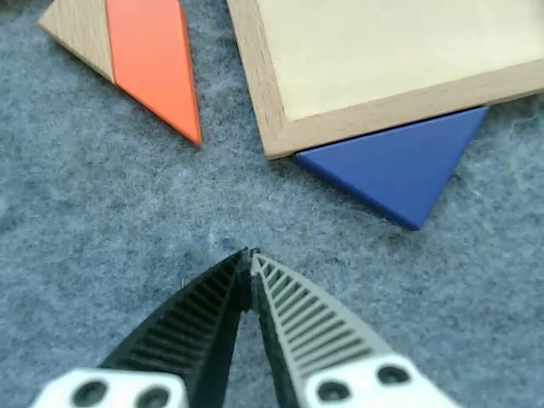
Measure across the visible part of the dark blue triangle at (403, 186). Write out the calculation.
Real size ≈ 3.3 cm
Opposite edges: (389, 129), (414, 229)
Size in the image = √((414 - 389)² + (229 - 129)²) = 103 px
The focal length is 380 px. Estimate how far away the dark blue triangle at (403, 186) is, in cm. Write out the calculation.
Distance from the camera = focal length × real size / size in the image = 380 × 3.3 / 103 = 12.2 cm
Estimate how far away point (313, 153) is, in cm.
12.5
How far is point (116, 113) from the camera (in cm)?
13.6
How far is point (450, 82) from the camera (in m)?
0.125
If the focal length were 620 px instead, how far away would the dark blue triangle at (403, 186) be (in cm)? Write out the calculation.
Distance from the camera = focal length × real size / size in the image = 620 × 3.3 / 103 = 19.9 cm
